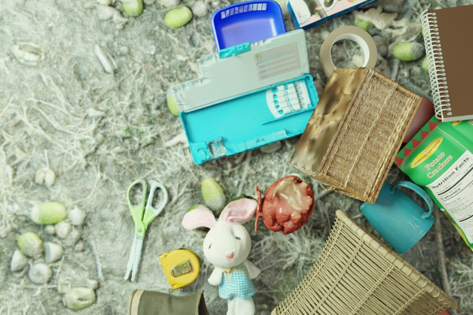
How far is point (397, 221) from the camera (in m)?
0.858
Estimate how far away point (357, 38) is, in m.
0.906
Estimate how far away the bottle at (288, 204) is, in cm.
87.4
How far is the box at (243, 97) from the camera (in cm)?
88.8
